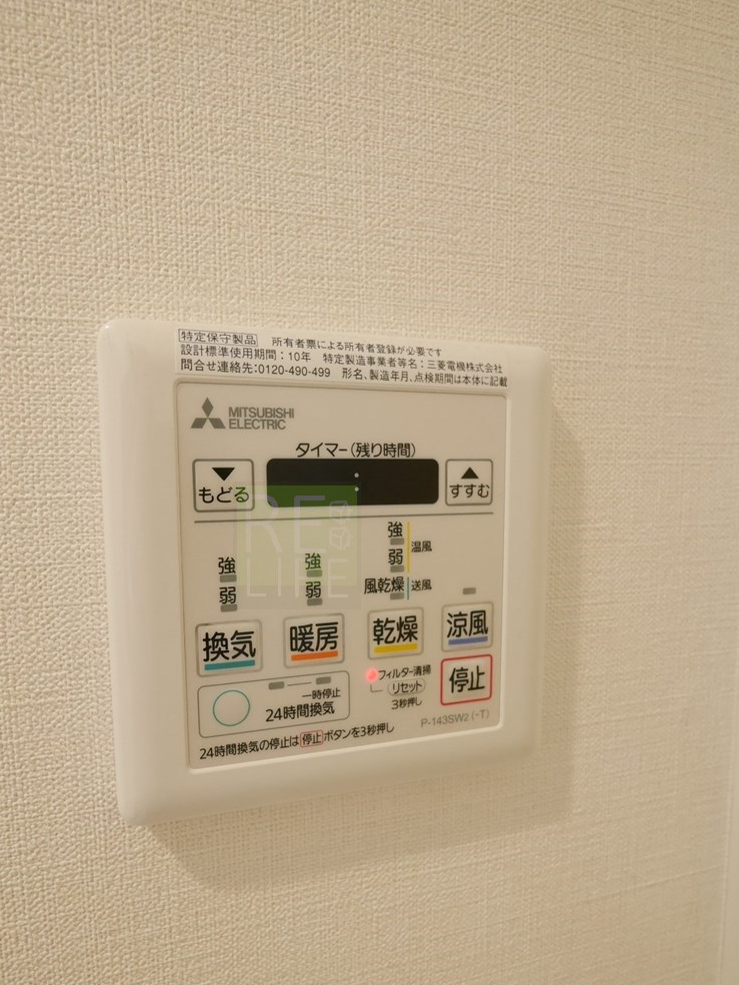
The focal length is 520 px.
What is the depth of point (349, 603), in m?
0.13
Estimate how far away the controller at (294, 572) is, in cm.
13.5
